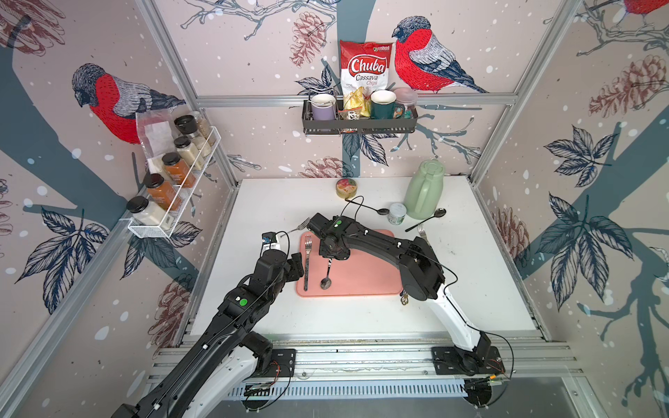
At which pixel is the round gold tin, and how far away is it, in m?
(346, 188), 1.158 m
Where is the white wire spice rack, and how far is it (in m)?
(156, 220), 0.634 m
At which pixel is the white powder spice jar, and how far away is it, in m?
(145, 213), 0.612 m
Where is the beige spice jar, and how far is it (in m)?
(188, 153), 0.774 m
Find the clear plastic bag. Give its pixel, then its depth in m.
(158, 142), 0.720 m
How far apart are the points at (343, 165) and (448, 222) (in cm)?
54.2
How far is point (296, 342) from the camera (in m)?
0.80
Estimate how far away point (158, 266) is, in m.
0.78
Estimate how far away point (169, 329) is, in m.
0.81
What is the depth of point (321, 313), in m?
0.84
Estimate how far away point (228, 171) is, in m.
1.20
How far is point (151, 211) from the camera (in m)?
0.62
